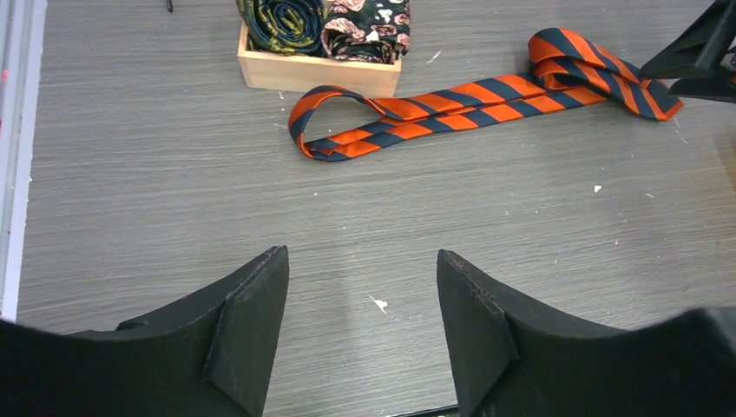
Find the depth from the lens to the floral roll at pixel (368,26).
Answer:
Roughly 34.8 centimetres.
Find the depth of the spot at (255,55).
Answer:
Roughly 35.7 centimetres.
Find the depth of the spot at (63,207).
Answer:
Roughly 35.3 centimetres.
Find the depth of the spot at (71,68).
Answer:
Roughly 39.0 centimetres.
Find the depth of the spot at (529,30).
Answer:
Roughly 46.9 centimetres.
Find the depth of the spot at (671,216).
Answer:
Roughly 42.3 centimetres.
